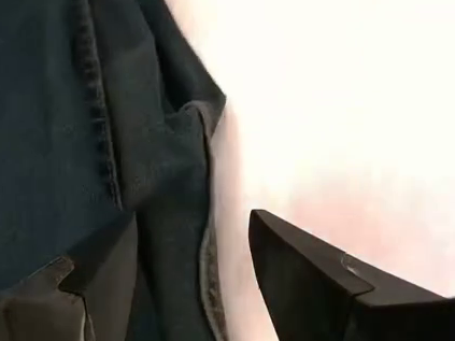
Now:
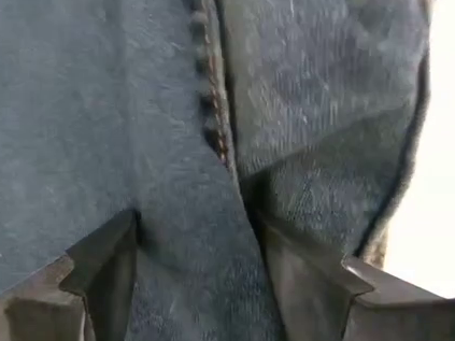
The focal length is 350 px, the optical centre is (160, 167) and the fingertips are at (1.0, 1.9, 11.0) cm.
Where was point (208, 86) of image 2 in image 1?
[104, 157]
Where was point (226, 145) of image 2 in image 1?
[115, 191]
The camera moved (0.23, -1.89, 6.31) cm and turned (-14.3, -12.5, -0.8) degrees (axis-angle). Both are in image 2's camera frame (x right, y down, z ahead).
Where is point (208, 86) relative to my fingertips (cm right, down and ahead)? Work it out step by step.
Match in image 1: (104, 157)
Lens distortion: too large to triangulate
Estimated depth ~ 9.9 cm
Right of the camera = (x - centre x) * depth / focal length = (208 - 160) * 9.9 / 350 = 1.4 cm
Down from the camera = (y - centre y) * depth / focal length = (86 - 167) * 9.9 / 350 = -2.3 cm
From the fingertips = (right, down, depth) - fingertips = (1.4, -2.3, 9.9) - (1.0, 1.9, 11.0) = (0.4, -4.2, -1.1) cm
Is that point where the fingertips would close? no
